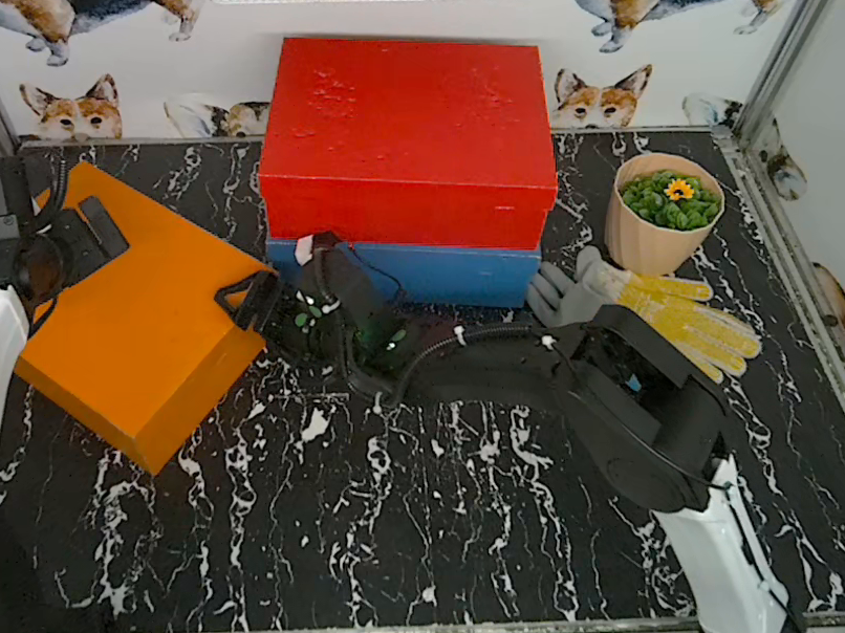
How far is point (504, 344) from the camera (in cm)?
64.3
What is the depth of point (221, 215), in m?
1.14
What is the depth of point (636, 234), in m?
0.99
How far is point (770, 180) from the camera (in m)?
1.24
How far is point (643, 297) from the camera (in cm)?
101.9
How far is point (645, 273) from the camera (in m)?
1.05
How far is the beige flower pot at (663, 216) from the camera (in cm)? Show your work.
Actual size ≈ 13.6 cm
Opposite edges: (607, 207), (719, 224)
Size in pixels = sqrt((719 - 607)^2 + (224 - 207)^2) = 113 px
Focal length ≈ 780 px
Depth = focal length * actual size / size in pixels = 780 * 13.6 / 113 = 93.9 cm
